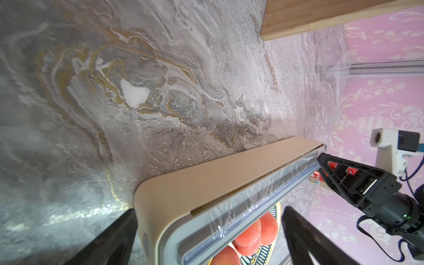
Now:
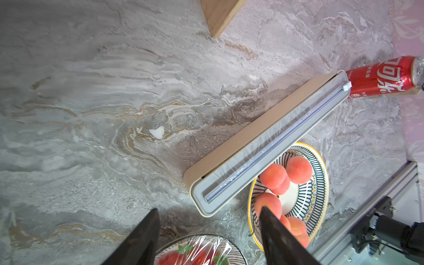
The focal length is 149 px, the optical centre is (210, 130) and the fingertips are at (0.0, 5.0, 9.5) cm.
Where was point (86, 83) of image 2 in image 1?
out of view
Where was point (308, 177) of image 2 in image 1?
[273, 239]
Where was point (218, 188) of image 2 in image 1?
[206, 241]
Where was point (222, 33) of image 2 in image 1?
[268, 42]
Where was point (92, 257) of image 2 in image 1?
out of view
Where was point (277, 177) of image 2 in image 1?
[255, 233]
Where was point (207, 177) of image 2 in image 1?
[201, 215]
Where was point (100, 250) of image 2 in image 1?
out of view
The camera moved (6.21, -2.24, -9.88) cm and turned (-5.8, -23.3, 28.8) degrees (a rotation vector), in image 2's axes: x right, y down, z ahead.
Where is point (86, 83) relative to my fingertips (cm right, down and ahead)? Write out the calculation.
Match in image 1: out of view, so can't triangulate
Estimated depth ≈ 19.6 cm
Right of the camera ≈ -16.4 cm
Down from the camera ≈ -5.8 cm
Offset = (right, down, depth) - fingertips = (-16.4, -5.8, 19.6) - (0.0, 5.0, 9.5) = (-16.4, -10.8, 10.1) cm
Between the fingers? no
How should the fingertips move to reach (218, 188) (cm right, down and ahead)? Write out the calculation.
Match in image 1: (206, 241)
Lens distortion: small
Without the rotation = (206, 241) rotated by (5.8, 23.3, -28.8) degrees = (322, 206)
Parallax in x = 322 - 218 = 104 px
Pixels from centre = 322 - 210 = 112 px
Depth = (focal length · move right - pixels from centre · move ahead) / parallax = (149 · 6.21 - 112 · (-9.88)) / 104 = (925.29 - (-1106.56)) / 104 = 2031.85 / 104 = 19.5 cm
Right of the camera ≈ 1.0 cm
Down from the camera ≈ 7.2 cm
Offset = (right, down, depth) - fingertips = (1.0, 7.2, 19.5) - (0.0, 5.0, 9.5) = (1.0, 2.2, 10.0) cm
Between the fingers? no
